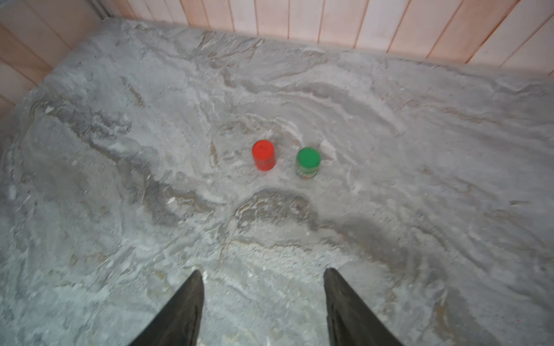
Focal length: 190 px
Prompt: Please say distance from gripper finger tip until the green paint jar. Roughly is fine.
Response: 19 cm

